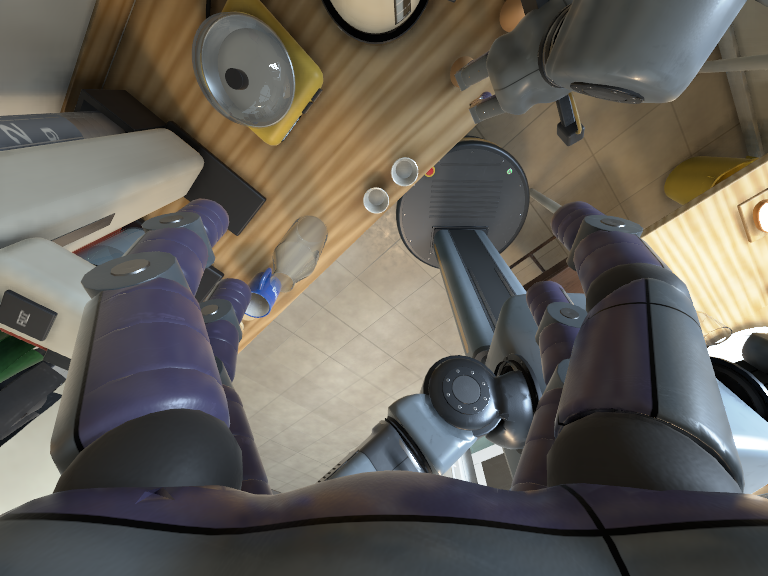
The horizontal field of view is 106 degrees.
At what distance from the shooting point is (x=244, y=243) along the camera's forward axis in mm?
686

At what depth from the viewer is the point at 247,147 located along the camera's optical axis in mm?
570

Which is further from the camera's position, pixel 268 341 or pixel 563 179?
pixel 268 341

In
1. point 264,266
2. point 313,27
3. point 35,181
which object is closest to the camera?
point 35,181

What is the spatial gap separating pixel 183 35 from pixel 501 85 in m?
0.531

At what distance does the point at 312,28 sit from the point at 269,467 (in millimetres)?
3774

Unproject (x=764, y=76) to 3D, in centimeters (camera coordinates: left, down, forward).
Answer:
(-146.9, -81.7, 111.5)

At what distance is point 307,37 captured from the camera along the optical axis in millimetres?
477

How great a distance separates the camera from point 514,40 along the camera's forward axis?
0.281m

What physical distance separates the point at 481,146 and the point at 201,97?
97.1cm

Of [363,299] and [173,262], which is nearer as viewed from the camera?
[173,262]

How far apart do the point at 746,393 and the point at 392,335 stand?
5.695 ft

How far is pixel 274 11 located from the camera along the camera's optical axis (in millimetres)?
460

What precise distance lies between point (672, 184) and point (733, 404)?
1.573 meters

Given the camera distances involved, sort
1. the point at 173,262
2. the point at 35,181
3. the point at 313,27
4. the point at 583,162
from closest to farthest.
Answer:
the point at 173,262 < the point at 35,181 < the point at 313,27 < the point at 583,162

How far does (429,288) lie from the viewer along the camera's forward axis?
1833 millimetres

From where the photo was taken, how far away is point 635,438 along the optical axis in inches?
1.58

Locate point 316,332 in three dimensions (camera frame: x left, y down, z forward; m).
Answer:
(0.480, 0.316, 2.051)

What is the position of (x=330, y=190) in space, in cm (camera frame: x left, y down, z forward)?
(11.4, -20.8, 61.5)

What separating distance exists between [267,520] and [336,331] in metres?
2.059

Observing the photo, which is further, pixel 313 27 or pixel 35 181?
pixel 313 27

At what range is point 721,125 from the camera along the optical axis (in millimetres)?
1319

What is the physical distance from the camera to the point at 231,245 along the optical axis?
2.260ft
